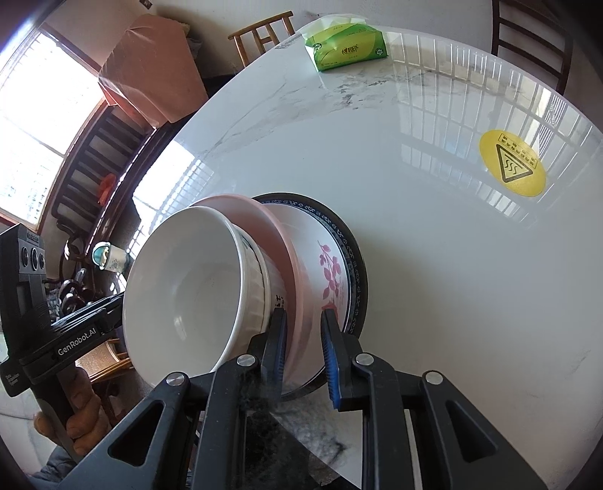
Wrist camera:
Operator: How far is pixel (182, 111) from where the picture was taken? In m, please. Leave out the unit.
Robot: 1.576
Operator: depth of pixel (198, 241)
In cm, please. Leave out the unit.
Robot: 15.2
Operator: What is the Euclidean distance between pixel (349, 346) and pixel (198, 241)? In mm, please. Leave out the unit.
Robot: 120
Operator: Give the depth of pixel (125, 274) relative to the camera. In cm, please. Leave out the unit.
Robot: 145.2
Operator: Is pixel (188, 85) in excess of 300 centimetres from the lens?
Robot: no
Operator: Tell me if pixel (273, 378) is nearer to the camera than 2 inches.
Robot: no
